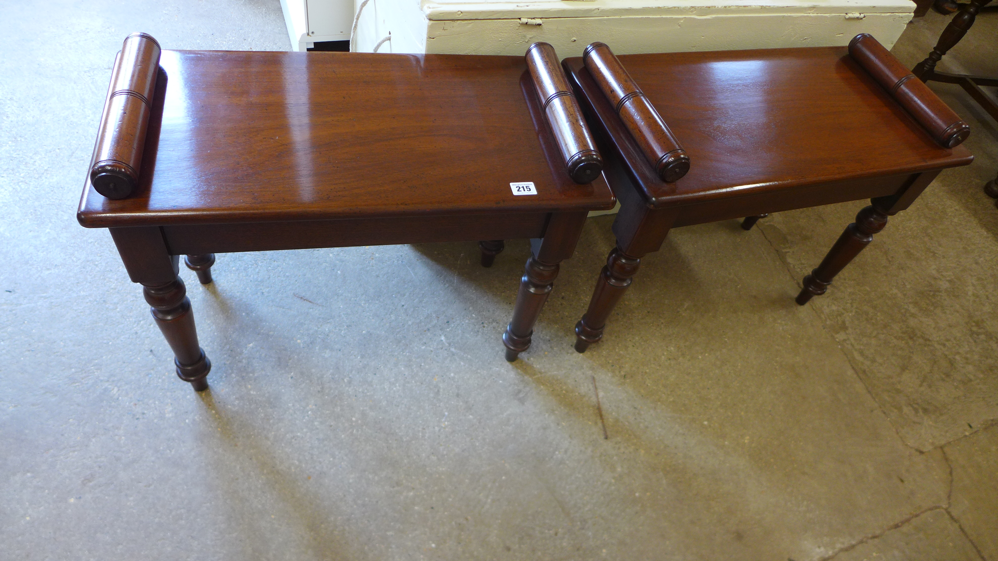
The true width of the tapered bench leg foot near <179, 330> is 0.2 feet.
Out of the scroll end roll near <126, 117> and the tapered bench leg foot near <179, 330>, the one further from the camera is the tapered bench leg foot.
